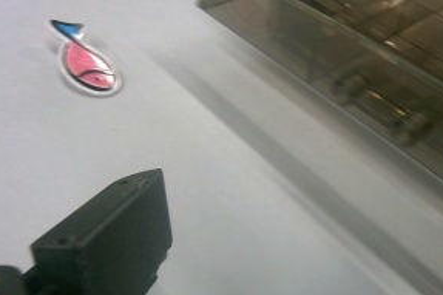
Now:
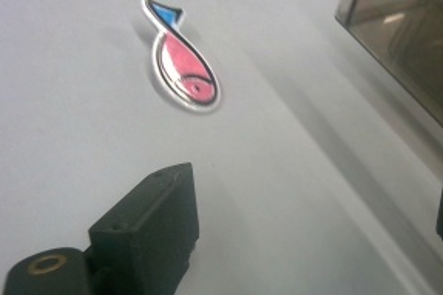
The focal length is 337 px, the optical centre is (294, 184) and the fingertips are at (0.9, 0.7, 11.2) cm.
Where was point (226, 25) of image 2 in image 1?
[126, 33]
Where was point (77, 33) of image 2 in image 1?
out of view
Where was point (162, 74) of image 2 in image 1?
[69, 73]
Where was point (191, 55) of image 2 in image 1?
[92, 56]
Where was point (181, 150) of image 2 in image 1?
[89, 125]
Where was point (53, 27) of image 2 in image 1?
out of view
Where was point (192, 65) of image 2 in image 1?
[93, 63]
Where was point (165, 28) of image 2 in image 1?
[68, 39]
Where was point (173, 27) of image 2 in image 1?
[75, 37]
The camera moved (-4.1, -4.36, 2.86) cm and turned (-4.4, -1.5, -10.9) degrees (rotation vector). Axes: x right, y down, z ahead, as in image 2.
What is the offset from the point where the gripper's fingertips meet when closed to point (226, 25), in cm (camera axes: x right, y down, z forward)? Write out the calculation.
Match in image 1: (126, 33)
Lens distortion: small
Without the rotation = (126, 33) rotated by (4.4, 1.5, 10.9) degrees = (165, -27)
Disparity in x = 165 − 226 = -61 px
Pixels from centre = 165 − 294 = -129 px
Depth = (focal length × move right − pixels from centre × move ahead) ÷ disparity = (337 × (-4.1) − (-129) × 2.86) ÷ (-61) = (-1381.7 − (-368.94)) ÷ (-61) = -1012.76 ÷ (-61) = 16.6 cm
Right of the camera = (x − centre x) × depth ÷ focal length = (226 − 294) × 16.6 ÷ 337 = -3.3 cm
Down from the camera = (y − centre y) × depth ÷ focal length = (25 − 184) × 16.6 ÷ 337 = -7.8 cm
From the fingertips = (right, down, depth) − fingertips = (-3.3, -7.8, 16.6) − (0.9, 0.7, 11.2) = (-4.2, -8.5, 5.4) cm
Is that point where the fingertips would close? no
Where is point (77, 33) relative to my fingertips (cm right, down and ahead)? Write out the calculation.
Match in image 1: out of view, so can't triangulate
Depth ≈ 13.8 cm
Right of the camera ≈ -9.0 cm
Down from the camera ≈ -6.3 cm
From the fingertips = (right, down, depth) − fingertips = (-9.0, -6.3, 13.8) − (0.9, 0.7, 11.2) = (-9.9, -7.0, 2.6) cm
Is that point where the fingertips would close? no
